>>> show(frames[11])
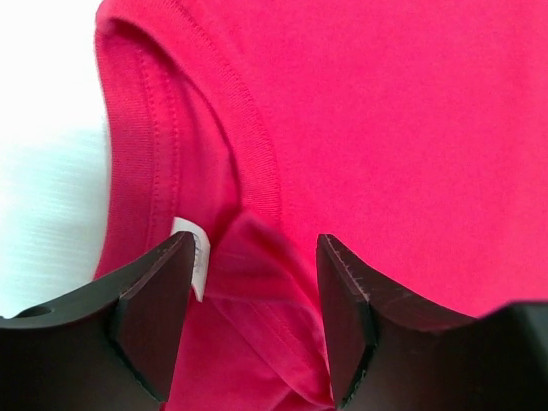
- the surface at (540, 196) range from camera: 23.2 cm
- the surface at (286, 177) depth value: 18.2 cm
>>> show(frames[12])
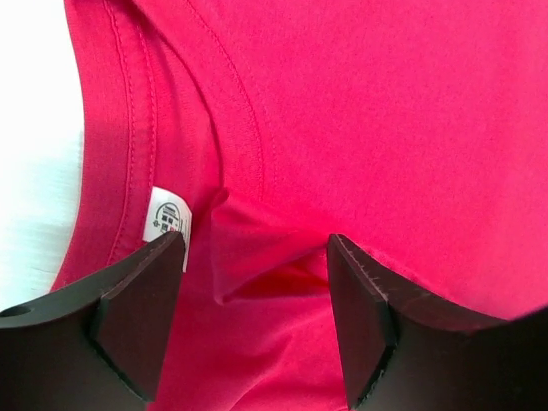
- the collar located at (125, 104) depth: 15.1 cm
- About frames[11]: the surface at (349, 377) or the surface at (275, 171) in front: the surface at (349, 377)
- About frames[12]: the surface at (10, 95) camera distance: 14.1 cm
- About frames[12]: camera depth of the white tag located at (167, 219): 16.8 cm
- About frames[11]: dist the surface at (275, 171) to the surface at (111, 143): 7.0 cm
